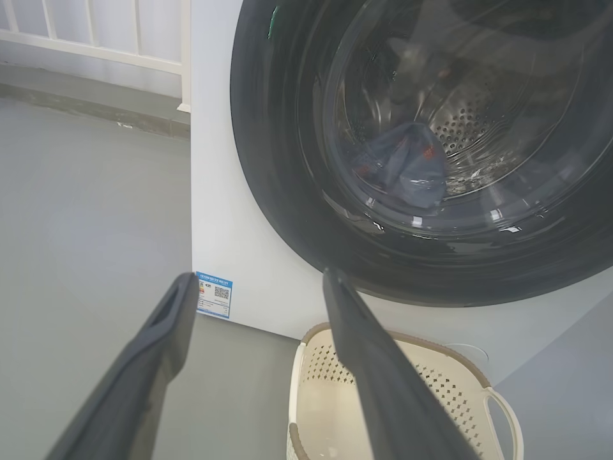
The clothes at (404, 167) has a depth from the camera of 18.0 inches.
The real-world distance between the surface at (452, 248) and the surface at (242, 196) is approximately 10.5 inches.
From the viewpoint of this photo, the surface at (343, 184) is 15.2 inches away.
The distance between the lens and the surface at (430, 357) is 19.8 inches.
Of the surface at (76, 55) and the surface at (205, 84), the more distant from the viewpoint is the surface at (76, 55).
